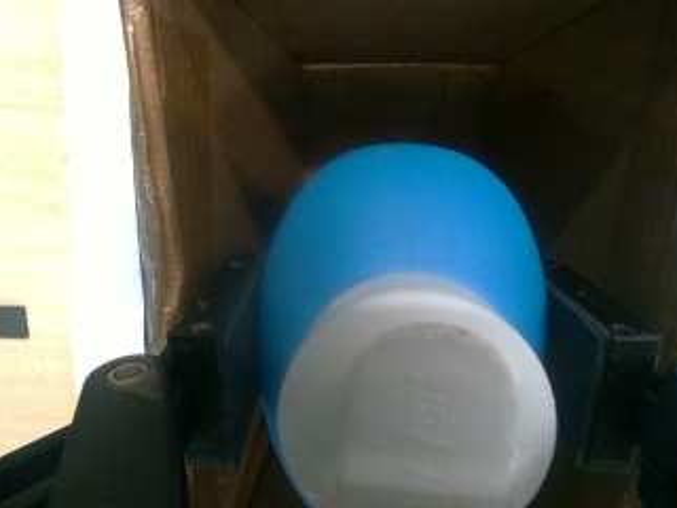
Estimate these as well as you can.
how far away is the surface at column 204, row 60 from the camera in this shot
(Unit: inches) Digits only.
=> 2.9
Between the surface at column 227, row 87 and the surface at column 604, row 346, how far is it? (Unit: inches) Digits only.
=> 3.0
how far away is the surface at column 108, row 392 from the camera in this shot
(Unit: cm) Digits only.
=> 6.3
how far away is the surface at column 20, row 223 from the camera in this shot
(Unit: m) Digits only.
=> 0.277
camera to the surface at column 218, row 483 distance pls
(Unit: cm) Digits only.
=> 9.1
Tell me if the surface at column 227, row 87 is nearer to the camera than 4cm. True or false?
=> false
